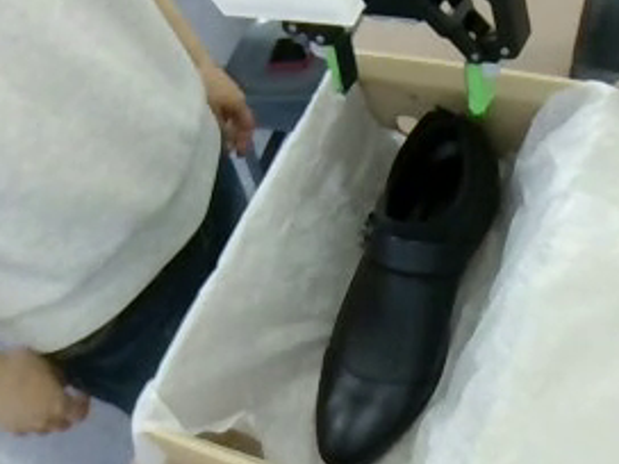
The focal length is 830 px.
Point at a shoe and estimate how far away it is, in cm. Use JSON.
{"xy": [433, 217], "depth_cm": 59.3}
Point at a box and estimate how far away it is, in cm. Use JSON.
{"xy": [403, 89], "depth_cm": 63.0}
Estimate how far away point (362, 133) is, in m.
0.661
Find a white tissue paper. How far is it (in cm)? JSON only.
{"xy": [615, 419], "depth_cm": 47.0}
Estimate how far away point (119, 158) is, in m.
0.669
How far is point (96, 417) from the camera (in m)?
1.854
